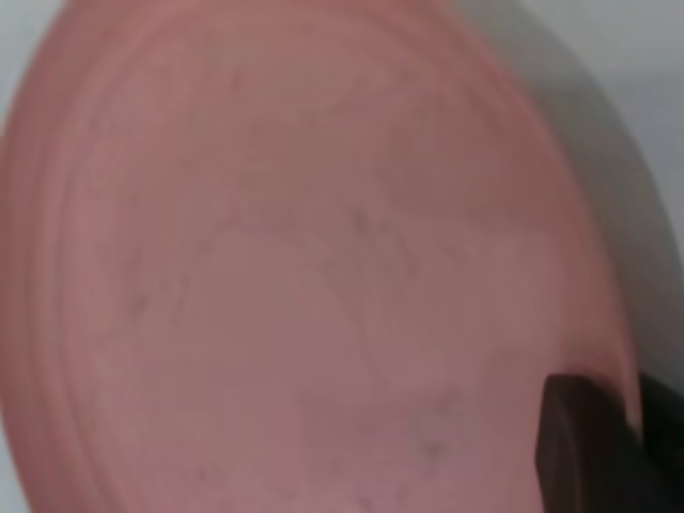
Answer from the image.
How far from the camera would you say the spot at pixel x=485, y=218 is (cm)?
13.1 centimetres
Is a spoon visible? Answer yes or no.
No
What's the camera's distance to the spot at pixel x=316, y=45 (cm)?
14.7 centimetres
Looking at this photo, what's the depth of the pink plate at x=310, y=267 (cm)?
15.6 centimetres
